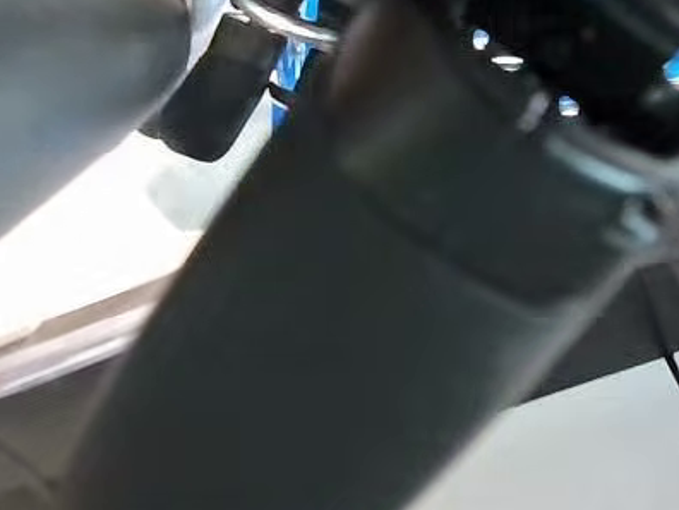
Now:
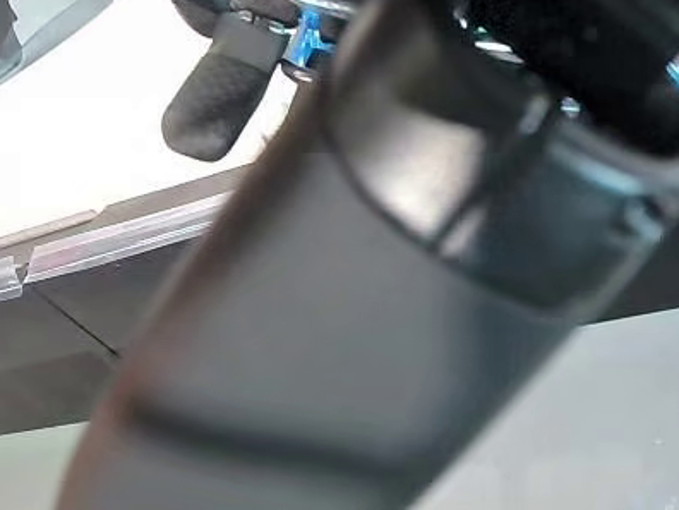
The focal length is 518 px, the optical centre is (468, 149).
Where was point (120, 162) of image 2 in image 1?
[59, 272]
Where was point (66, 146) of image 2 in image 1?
[0, 261]
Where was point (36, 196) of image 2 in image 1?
out of view
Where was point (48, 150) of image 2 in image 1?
out of view
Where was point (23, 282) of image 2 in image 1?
out of view
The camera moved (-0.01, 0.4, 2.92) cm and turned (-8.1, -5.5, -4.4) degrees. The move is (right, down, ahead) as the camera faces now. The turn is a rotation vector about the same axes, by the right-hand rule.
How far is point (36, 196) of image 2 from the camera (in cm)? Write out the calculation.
Match in image 1: out of view, so can't triangulate
Depth ≈ 73.0 cm
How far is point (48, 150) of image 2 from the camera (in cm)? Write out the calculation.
Match in image 1: out of view, so can't triangulate
Depth ≈ 68.6 cm
